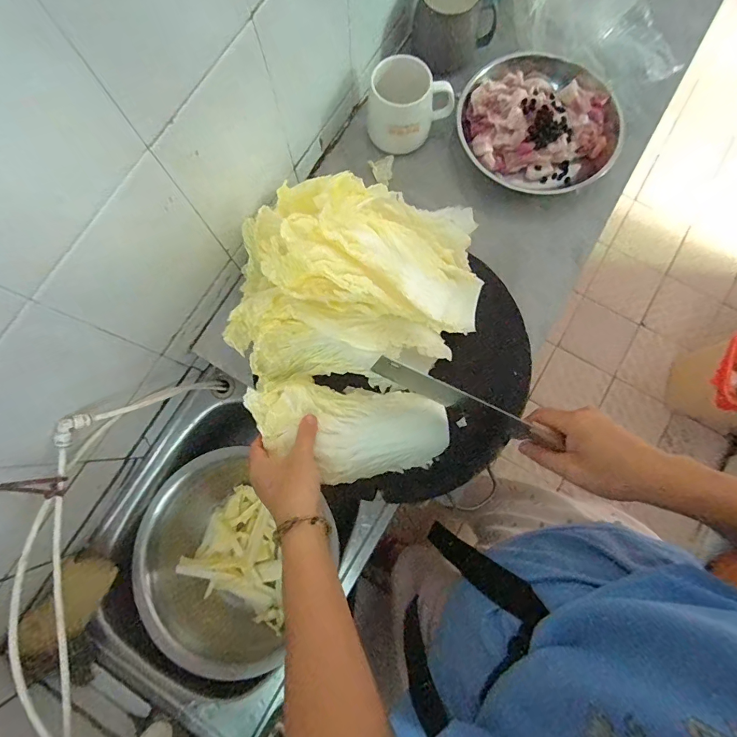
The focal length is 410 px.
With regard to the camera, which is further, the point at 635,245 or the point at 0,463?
the point at 635,245

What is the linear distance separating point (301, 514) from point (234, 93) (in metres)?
0.392

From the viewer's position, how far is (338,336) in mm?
415

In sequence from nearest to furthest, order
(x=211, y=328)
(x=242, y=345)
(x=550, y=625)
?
(x=550, y=625), (x=242, y=345), (x=211, y=328)

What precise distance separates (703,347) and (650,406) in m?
0.248

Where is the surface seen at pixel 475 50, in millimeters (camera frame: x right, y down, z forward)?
(157, -467, 601)

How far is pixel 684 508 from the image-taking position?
32.5cm

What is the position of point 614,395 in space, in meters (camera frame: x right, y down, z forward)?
(0.785, 0.087, 1.305)

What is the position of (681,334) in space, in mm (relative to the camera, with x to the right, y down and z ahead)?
(990, -107, 1295)

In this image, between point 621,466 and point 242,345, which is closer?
point 621,466

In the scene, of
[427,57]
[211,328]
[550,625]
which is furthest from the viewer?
[427,57]

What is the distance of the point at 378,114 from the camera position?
0.543 meters

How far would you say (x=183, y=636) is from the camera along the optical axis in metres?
0.578

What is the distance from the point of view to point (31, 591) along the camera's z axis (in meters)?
0.523

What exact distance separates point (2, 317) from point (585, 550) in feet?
1.710

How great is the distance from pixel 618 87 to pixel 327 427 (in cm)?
62.9

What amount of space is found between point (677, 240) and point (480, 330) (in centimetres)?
125.1

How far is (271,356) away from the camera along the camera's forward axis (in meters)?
0.463

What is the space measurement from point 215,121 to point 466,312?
1.013 feet

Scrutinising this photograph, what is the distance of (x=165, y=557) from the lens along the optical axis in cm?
62.4

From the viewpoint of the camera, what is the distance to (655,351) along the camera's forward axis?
4.270ft

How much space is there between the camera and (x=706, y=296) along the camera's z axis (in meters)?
1.303
